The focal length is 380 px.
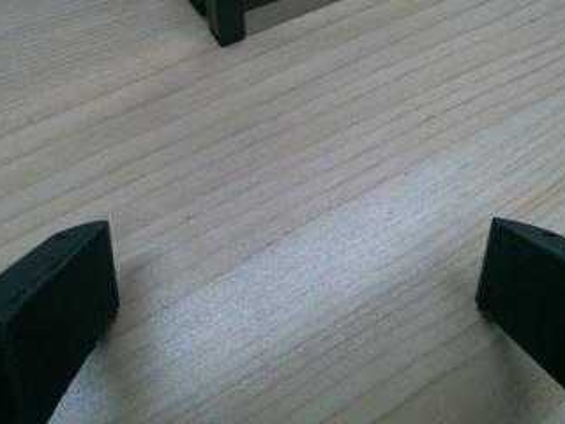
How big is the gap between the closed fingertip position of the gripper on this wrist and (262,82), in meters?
0.05

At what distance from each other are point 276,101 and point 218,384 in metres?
0.08

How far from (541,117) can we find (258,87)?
83 mm

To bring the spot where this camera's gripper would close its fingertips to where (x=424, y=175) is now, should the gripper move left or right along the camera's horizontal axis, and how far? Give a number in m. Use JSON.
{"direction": "right", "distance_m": 0.036}

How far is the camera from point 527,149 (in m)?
0.11

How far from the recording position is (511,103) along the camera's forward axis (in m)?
0.12

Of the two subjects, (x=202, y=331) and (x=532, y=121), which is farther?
(x=532, y=121)

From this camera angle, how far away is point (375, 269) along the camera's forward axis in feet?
0.30

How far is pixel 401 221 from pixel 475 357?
0.03 metres

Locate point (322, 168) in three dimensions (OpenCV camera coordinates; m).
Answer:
(0.010, -0.012, 0.104)

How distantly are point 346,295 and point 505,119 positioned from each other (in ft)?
0.24

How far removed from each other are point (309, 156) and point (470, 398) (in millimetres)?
67

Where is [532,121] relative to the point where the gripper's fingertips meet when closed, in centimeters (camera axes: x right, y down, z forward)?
(7.1, -3.4, 0.2)

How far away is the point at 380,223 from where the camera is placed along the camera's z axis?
98 millimetres

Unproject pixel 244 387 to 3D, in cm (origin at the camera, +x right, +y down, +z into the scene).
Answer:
(-0.8, 3.6, 7.8)

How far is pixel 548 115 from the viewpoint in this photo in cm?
11.7

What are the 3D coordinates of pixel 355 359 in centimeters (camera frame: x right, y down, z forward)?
(1.5, 3.1, 8.2)

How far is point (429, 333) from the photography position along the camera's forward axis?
8.6 cm

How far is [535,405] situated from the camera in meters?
0.07

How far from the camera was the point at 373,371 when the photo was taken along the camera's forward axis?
81mm

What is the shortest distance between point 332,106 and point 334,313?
6.1 centimetres

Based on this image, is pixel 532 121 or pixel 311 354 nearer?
pixel 311 354

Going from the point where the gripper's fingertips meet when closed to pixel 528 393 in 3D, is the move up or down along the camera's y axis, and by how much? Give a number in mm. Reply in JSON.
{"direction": "down", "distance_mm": 27}

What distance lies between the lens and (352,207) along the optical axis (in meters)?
0.10
